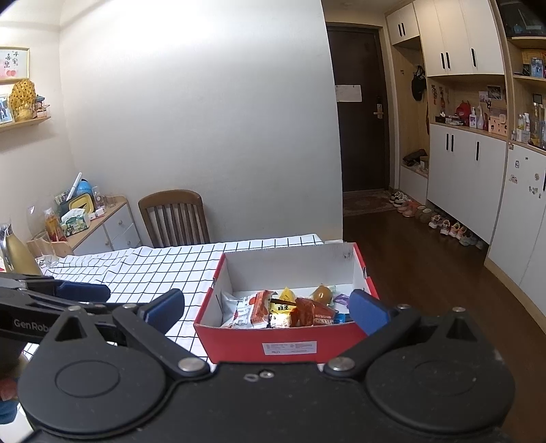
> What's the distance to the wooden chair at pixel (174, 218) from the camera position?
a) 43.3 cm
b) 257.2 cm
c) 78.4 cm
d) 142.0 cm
d
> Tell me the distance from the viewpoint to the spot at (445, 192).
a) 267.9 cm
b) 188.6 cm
b
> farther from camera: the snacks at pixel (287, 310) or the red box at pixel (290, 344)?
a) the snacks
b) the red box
a
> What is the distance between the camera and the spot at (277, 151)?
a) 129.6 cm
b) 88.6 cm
a
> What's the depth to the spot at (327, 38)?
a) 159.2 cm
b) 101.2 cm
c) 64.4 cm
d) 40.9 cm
b
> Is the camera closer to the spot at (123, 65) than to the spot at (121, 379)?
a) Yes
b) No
b
